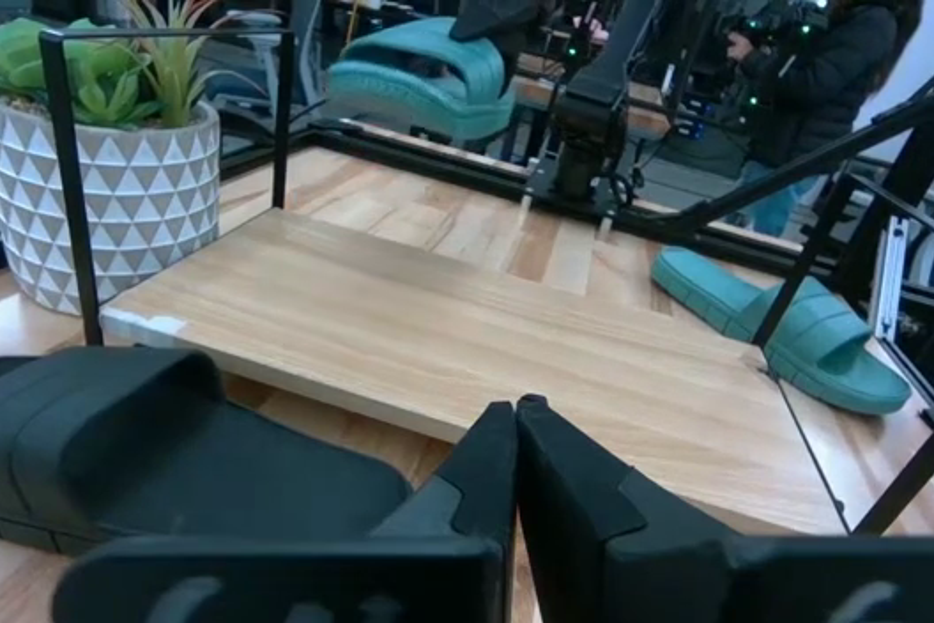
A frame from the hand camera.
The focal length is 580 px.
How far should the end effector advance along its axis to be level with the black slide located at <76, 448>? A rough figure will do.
It's 9 centimeters.
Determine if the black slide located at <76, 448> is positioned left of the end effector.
yes
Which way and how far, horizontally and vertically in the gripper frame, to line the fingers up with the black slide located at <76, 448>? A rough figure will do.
The gripper should go 15 centimeters left and 6 centimeters down.
